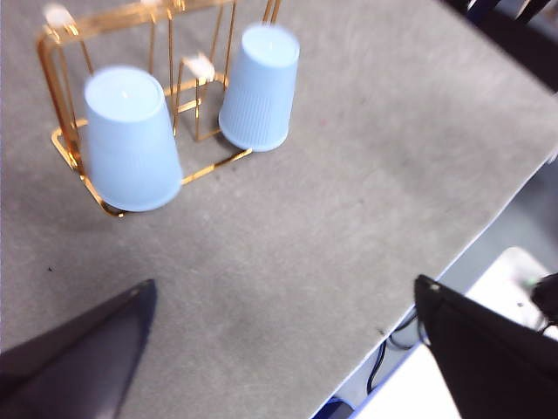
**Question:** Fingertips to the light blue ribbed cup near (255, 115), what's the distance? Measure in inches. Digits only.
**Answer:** 12.5

